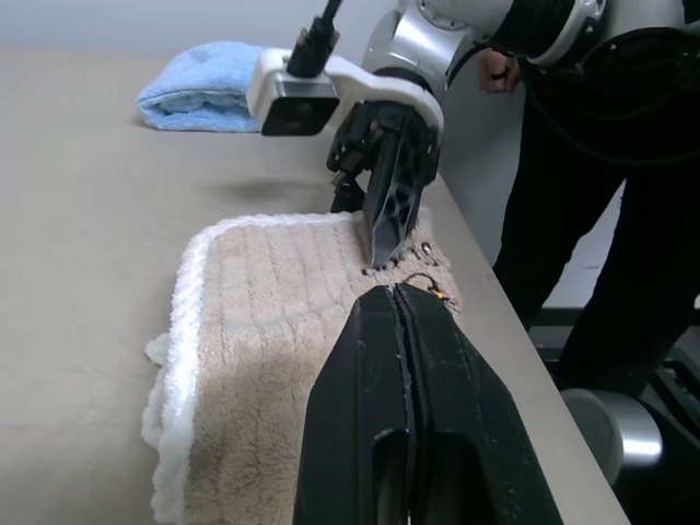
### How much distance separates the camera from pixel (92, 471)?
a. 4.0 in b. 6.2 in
b.

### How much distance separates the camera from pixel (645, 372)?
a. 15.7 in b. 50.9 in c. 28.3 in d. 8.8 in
c.

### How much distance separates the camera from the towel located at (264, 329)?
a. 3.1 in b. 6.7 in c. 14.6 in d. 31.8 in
b.

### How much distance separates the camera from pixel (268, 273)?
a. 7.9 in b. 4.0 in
a.

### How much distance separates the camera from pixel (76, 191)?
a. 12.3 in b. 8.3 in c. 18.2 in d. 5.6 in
a.

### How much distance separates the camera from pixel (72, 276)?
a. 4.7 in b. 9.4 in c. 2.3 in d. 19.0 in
b.

